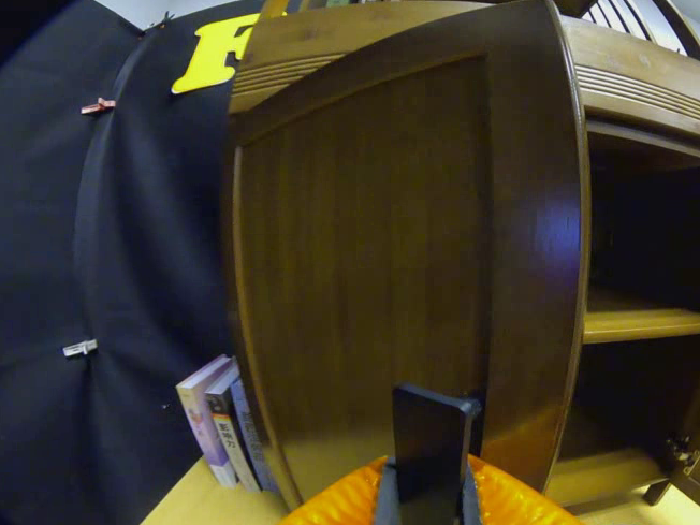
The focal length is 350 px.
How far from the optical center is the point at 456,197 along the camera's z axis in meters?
0.14

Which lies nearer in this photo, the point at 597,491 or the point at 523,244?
the point at 523,244

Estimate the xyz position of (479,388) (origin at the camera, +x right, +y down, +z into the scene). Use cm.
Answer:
(5.9, 6.7, 14.2)

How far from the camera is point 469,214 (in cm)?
14.1

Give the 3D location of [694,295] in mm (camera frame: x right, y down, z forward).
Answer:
(434, 33, 272)

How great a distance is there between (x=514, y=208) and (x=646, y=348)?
50.5 centimetres

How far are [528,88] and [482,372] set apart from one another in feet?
0.47

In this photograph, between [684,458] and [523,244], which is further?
[684,458]

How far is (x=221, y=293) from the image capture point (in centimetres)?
75.4

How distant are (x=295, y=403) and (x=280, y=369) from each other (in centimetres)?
3.5

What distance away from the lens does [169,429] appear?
807mm

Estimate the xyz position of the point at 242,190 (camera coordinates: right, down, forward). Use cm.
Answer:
(-9.8, -7.3, 29.2)

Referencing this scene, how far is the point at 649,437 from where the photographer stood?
0.31 metres

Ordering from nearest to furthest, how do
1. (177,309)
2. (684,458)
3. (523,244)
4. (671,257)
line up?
(523,244)
(684,458)
(671,257)
(177,309)

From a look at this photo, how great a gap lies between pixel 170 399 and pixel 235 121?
0.86 m

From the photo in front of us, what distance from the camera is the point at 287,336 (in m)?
0.26

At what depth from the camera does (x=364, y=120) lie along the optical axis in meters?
0.18

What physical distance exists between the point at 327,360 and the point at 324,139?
16.5 centimetres

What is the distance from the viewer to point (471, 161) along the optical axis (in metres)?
0.14

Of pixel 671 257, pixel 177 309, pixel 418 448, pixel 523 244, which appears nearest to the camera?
pixel 418 448

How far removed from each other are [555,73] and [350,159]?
0.12 m

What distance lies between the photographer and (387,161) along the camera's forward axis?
0.17 m

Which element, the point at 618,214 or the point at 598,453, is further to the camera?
the point at 618,214
